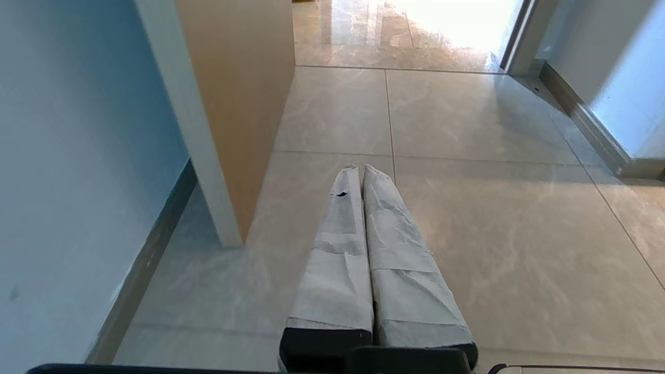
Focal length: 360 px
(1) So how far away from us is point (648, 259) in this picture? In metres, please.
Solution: 0.903 m
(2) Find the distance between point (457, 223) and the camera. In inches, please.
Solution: 38.4 in
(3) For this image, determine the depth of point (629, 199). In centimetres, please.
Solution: 105.6 cm
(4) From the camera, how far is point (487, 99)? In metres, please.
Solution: 1.447 m
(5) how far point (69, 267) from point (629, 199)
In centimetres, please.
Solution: 141.0 cm
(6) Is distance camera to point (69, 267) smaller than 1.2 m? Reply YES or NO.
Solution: YES
